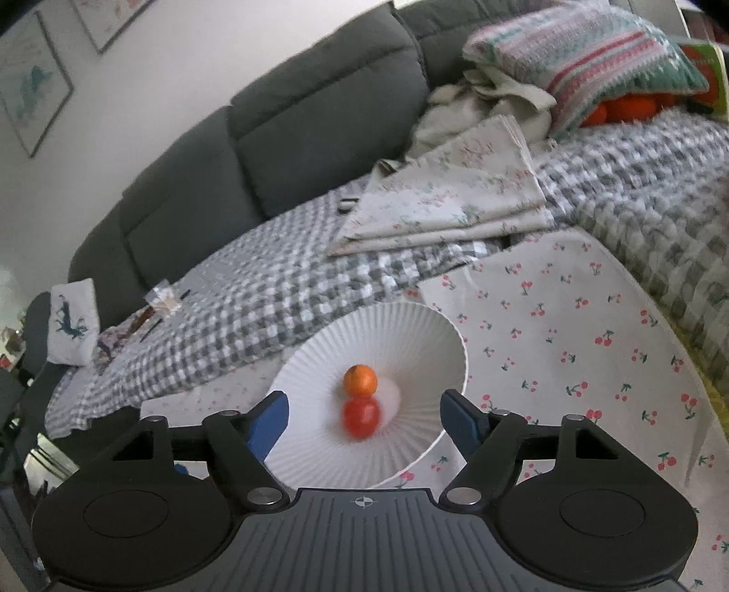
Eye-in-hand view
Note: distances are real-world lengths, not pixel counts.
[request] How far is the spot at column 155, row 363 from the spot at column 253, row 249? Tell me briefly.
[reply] Straight line: 34.8 centimetres.
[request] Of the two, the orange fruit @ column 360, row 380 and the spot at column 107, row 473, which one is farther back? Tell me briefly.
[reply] The orange fruit @ column 360, row 380 is deeper.
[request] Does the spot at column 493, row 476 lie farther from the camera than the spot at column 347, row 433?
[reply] nope
